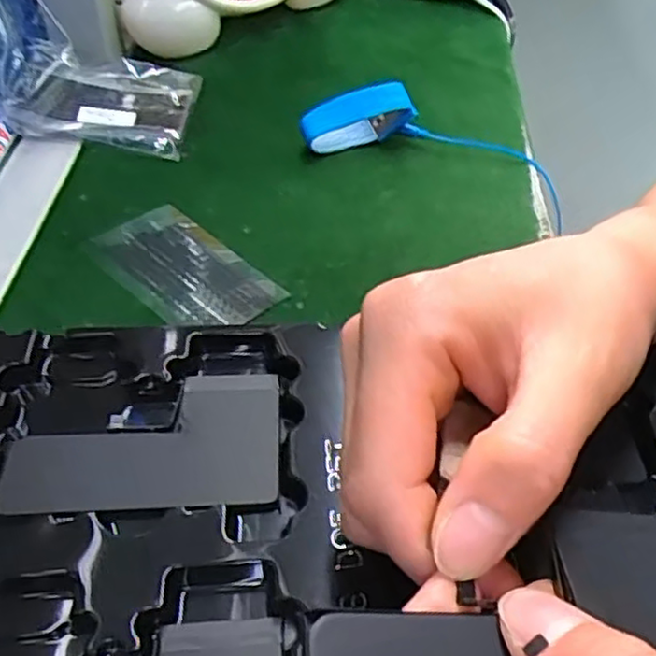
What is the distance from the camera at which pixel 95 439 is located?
258 millimetres

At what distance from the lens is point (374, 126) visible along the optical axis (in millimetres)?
473

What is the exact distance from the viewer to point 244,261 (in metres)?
0.393

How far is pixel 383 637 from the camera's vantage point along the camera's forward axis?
12.8cm

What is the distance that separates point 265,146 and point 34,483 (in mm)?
308

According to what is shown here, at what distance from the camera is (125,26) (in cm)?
52.9

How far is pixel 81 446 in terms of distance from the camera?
0.842 ft

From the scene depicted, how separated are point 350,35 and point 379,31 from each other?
27mm

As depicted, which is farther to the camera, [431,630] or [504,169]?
[504,169]

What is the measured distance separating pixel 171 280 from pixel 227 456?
153mm

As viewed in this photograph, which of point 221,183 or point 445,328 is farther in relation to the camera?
point 221,183

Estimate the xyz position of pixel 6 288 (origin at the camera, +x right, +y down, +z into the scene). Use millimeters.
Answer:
(-164, -19, 371)

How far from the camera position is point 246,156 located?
1.564 ft

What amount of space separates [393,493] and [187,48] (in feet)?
1.607

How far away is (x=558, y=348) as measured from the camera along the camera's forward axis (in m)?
0.160

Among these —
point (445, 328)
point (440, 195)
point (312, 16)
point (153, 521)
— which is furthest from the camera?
point (312, 16)

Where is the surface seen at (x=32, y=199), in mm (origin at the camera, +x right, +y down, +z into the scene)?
(-171, -73, 423)

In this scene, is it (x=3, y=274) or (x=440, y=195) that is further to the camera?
(x=440, y=195)

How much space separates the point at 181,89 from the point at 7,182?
141mm

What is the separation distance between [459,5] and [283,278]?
38.1cm

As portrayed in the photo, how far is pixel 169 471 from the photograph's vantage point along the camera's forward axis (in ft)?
0.821

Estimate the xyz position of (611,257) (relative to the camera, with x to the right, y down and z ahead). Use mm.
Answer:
(77, -19, 186)

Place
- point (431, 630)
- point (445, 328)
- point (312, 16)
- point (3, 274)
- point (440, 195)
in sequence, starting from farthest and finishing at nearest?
point (312, 16) → point (440, 195) → point (3, 274) → point (445, 328) → point (431, 630)
